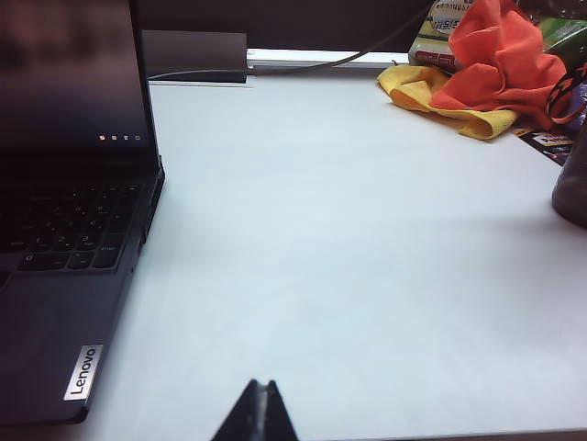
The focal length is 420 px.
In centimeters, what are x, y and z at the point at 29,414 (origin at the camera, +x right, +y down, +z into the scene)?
(-12.5, 9.1, 19.3)

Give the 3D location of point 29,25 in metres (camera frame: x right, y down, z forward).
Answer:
(-0.203, -0.146, 0.313)

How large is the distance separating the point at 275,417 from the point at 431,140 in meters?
0.39

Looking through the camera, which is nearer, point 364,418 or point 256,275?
point 364,418

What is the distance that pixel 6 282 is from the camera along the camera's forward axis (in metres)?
0.26

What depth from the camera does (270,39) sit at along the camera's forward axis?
73.0 cm

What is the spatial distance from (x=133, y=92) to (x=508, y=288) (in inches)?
12.92

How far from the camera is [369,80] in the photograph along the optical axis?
0.68m

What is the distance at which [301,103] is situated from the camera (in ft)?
1.93

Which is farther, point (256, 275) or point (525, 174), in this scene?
point (525, 174)

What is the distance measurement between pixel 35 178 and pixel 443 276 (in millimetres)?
346

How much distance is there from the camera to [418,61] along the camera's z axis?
2.096 feet

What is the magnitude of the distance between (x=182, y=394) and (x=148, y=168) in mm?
222

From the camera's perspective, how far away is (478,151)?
1.561 ft

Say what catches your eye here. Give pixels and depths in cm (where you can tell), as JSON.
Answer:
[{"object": "grey power block", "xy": [193, 56], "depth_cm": 70.0}, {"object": "cable", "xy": [368, 50]}]

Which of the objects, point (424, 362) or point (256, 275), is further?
point (256, 275)

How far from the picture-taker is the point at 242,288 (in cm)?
29.0

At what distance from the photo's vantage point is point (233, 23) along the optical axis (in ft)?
2.32
